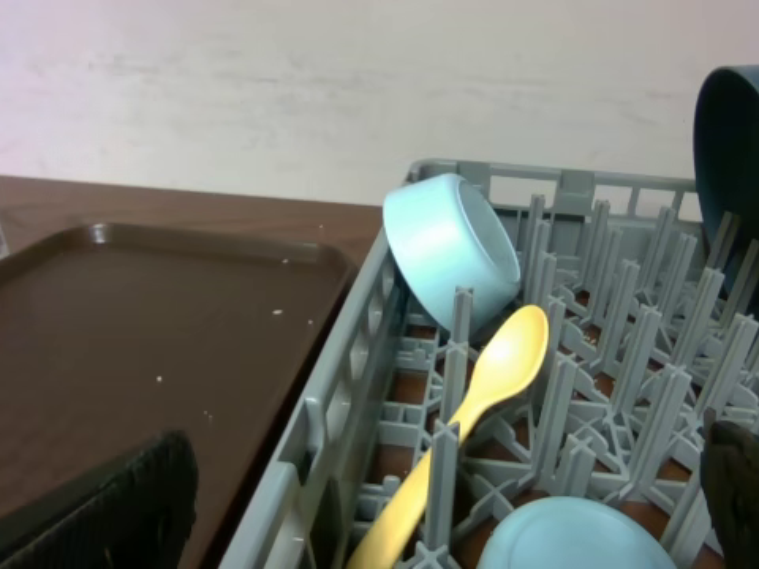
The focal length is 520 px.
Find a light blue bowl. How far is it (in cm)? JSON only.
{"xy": [451, 247], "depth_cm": 31.7}
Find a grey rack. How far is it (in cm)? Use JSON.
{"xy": [623, 278], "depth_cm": 33.9}
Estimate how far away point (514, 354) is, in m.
0.240
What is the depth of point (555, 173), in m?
0.462
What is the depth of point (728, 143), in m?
0.403
